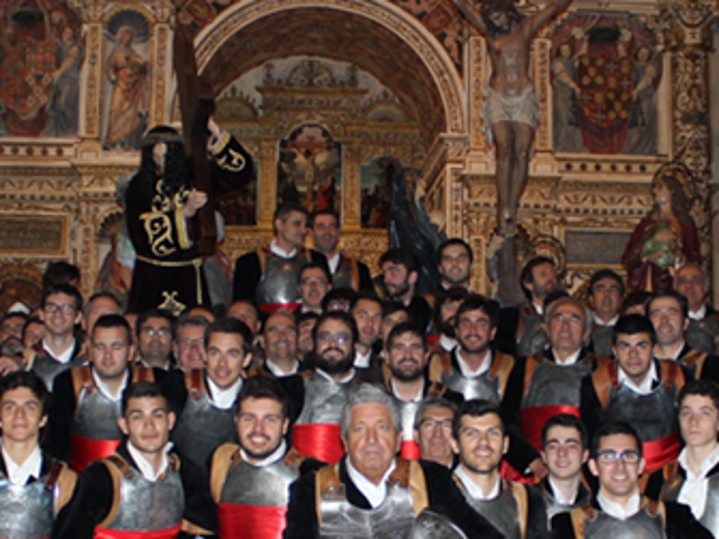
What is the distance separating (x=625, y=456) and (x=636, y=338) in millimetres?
1378

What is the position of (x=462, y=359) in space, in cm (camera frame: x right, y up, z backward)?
(55, -48, -740)

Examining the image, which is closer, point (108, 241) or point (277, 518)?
point (277, 518)

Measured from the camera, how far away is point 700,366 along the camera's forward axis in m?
7.32

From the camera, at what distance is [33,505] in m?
5.50

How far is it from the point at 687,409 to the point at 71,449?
2830 millimetres

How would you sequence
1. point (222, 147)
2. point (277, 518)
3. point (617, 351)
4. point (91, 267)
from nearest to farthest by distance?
point (277, 518) → point (617, 351) → point (222, 147) → point (91, 267)

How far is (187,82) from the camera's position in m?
11.5

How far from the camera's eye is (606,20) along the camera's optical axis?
57.7 feet

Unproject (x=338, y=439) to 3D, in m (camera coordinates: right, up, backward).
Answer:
(-0.10, -0.83, -6.75)

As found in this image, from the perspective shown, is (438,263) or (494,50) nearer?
(438,263)

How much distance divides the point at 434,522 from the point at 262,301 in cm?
432

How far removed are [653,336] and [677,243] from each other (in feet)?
18.5

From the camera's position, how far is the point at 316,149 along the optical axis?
22484mm

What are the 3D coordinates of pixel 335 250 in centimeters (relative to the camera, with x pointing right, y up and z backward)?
(-16, 13, -969)

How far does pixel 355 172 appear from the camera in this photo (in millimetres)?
22415

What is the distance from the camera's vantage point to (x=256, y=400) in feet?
17.9

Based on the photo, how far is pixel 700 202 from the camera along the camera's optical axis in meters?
17.0

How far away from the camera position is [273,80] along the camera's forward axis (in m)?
22.9

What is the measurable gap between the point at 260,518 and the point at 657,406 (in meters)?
2.29

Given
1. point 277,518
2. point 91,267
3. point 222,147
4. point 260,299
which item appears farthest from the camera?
point 91,267

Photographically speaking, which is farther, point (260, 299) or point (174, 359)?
point (260, 299)

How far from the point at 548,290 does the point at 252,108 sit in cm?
1432
